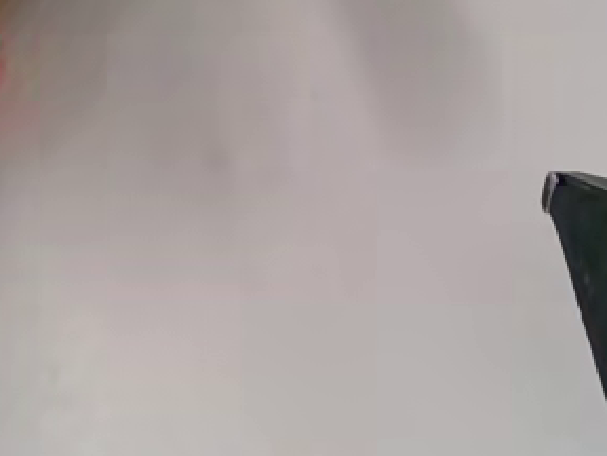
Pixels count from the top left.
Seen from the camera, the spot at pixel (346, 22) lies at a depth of 15.5 cm.
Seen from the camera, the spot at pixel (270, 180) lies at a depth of 15.7 cm.
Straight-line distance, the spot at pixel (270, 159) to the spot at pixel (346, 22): 3.0 cm.
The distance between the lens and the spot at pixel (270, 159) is 15.7 cm.
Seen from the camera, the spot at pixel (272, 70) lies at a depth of 15.7 cm.
